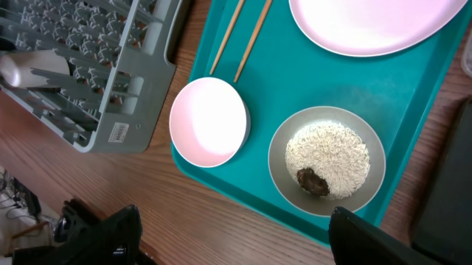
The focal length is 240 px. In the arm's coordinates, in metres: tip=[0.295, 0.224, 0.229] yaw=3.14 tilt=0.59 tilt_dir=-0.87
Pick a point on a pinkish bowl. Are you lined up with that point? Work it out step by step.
Pinkish bowl: pixel (209, 121)
Where the gripper would land: (305, 161)
Error right in the picture: about -0.140 m
Error up in the picture: about 0.052 m
Picture right, in the arm's axes = (cos(yaw), sin(yaw)) = (cos(3.14), sin(3.14)) = (-1.000, 0.002)
Picture up, in the arm's axes = (-sin(yaw), cos(yaw)) = (-0.002, -1.000)
Move = error right * picture right + error up * picture up = -0.140 * (-1.000, 0.002) + 0.052 * (-0.002, -1.000) = (0.140, -0.052) m
Goal = tip + move = (0.295, 0.224) + (0.140, -0.052) = (0.435, 0.172) m
Distance to move = sqrt(0.140^2 + (-0.052)^2) = 0.149 m
Lined up (within 0.02 m)? 0.149 >= 0.02, so no
